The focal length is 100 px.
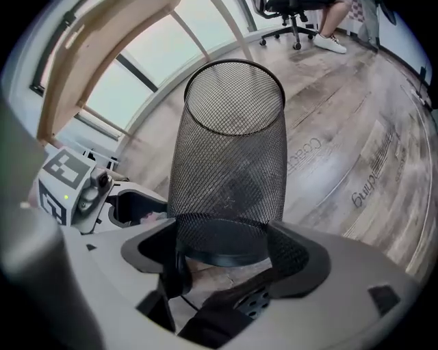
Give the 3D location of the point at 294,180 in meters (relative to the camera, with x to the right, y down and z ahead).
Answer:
(0.186, 0.021, 0.228)

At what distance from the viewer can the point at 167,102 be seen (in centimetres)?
79.7

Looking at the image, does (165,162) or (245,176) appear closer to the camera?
(245,176)

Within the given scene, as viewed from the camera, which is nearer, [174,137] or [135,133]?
[174,137]

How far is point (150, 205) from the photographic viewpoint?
163 mm

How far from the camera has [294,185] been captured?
225 mm

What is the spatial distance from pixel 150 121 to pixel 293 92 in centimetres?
109.9

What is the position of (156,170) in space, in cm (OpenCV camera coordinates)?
(-34.3, -1.1, 50.9)

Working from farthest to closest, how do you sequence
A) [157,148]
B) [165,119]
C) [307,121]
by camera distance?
1. [165,119]
2. [157,148]
3. [307,121]

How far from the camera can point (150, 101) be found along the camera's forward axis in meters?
0.876

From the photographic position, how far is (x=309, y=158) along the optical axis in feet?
0.731

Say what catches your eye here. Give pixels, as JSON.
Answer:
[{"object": "wastebasket", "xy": [229, 151]}]

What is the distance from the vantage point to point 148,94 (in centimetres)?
99.5

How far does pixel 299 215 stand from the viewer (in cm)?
19.9

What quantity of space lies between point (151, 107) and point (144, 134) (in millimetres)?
410

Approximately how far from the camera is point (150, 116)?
89.2 centimetres

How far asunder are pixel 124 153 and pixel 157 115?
0.664 m

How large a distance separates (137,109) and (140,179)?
1.191m
